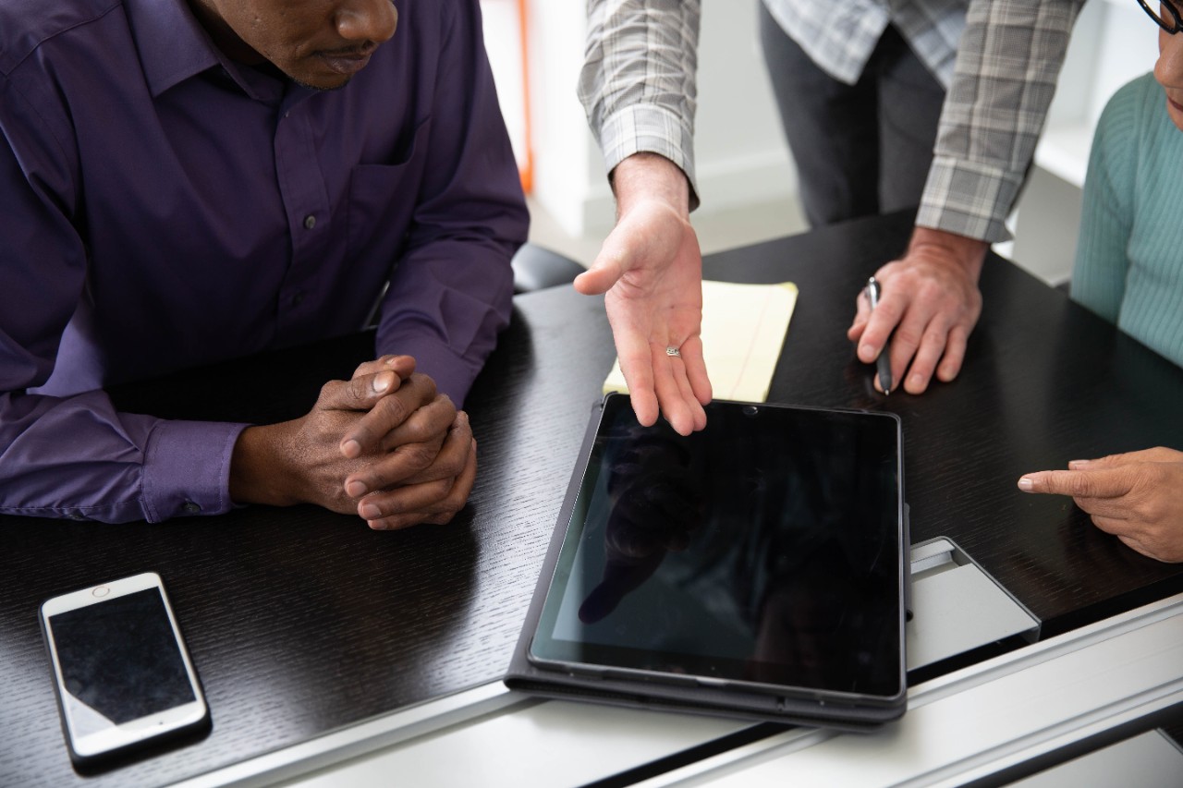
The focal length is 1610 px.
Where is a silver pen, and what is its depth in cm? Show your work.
Position in the image: (886, 346)
Edges: (871, 277), (887, 393)
Apparent size = sqrt((887 - 871)^2 + (393 - 277)^2) = 117 px
True size: about 9.2 cm
Distance = focal length * true size / apparent size = 1610 * 9.2 / 117 = 126.6 cm
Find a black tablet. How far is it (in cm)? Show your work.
Position in the image: (730, 568)
Edges: (535, 597), (904, 539)
Apparent size = sqrt((904 - 535)^2 + (597 - 539)^2) = 374 px
True size: about 23.6 cm
Distance = focal length * true size / apparent size = 1610 * 23.6 / 374 = 101.6 cm
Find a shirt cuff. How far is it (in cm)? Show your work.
Position in the image: (189, 468)
Edges: (155, 522), (218, 421)
Apparent size = sqrt((218 - 155)^2 + (522 - 421)^2) = 119 px
True size: about 8.2 cm
Distance = focal length * true size / apparent size = 1610 * 8.2 / 119 = 110.9 cm
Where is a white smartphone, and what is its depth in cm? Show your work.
Position in the image: (119, 669)
Edges: (98, 586), (139, 745)
Apparent size = sqrt((139 - 98)^2 + (745 - 586)^2) = 164 px
True size: about 10.0 cm
Distance = focal length * true size / apparent size = 1610 * 10.0 / 164 = 98.2 cm
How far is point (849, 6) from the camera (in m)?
1.70
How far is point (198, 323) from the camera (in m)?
1.36
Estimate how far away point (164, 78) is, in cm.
119.5
